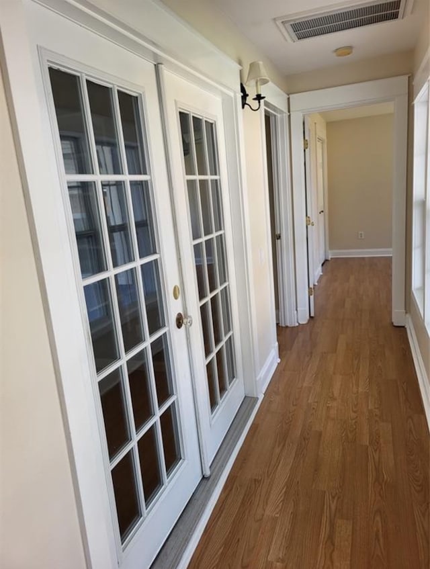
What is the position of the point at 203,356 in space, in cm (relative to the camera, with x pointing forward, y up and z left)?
(216, -38, 6)

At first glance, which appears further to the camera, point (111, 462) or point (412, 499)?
point (412, 499)

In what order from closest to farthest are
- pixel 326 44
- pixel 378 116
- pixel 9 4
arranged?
pixel 9 4, pixel 326 44, pixel 378 116

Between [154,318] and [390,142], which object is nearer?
[154,318]

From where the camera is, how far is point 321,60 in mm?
3576

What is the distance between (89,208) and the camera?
4.41ft

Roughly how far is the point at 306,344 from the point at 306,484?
186 cm

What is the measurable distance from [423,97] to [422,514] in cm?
287

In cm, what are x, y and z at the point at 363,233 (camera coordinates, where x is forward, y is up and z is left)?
(749, 93, -271)

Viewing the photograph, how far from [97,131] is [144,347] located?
2.68 ft

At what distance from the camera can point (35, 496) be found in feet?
3.41

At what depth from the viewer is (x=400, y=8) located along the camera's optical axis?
102 inches

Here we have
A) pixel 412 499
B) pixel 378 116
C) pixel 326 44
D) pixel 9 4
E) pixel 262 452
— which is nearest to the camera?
pixel 9 4

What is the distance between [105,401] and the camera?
1428 millimetres

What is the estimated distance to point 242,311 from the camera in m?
2.76

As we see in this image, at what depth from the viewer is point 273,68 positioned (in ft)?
11.5

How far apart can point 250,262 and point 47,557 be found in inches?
80.4

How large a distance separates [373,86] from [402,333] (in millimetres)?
2286

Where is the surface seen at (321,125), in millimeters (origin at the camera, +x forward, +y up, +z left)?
(6660, 2589, -1732)

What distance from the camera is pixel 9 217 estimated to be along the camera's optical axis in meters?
0.96

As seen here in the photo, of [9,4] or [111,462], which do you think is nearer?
[9,4]

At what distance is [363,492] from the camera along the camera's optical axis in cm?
199

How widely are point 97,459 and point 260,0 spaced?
245 centimetres
